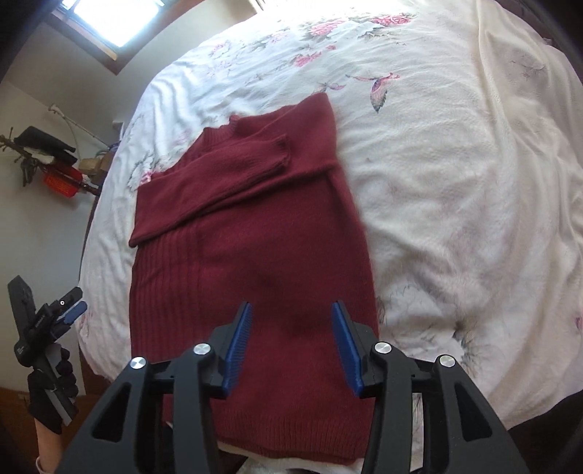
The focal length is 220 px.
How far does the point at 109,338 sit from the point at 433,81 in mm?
920

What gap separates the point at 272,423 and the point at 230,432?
0.254 feet

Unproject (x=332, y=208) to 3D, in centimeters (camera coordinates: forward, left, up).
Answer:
(26.8, -5.0, 4.9)

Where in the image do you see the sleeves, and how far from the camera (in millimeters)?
(226,175), 348 millimeters

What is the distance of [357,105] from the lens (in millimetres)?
298

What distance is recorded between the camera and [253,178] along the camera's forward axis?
1.052 ft

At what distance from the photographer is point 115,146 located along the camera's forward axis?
5.904 ft

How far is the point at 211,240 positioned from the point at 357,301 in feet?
0.760

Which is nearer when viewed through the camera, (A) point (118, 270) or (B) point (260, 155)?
(B) point (260, 155)

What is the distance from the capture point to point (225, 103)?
49.8 cm

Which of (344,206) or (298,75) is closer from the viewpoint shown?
(344,206)

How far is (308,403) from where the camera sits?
0.720 ft

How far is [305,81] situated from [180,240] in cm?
41.3

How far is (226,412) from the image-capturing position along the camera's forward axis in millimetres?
249

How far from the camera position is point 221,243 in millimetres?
324

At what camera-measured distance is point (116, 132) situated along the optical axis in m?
1.753

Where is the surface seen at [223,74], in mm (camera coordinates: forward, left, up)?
(592, 244, 620)

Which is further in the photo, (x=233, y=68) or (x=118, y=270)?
(x=233, y=68)
